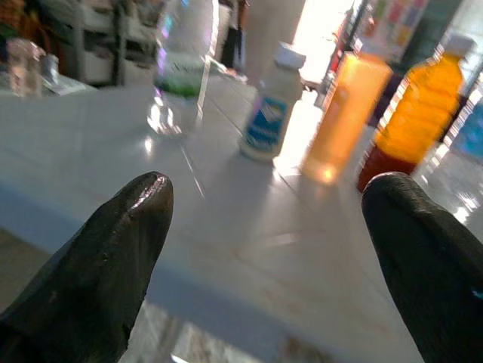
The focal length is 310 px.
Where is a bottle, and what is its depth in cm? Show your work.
Position in the image: (425, 101)
Edges: (391, 102), (443, 129)
Size in pixels = sqrt((443 - 391)**2 + (129 - 102)**2) = 59 px
Real size ~ 6.4 cm
Depth = focal length * real size / size in pixels = 310 * 6.4 / 59 = 33.6 cm
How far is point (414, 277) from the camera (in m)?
0.07
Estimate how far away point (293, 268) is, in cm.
21.8
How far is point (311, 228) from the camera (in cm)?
27.6
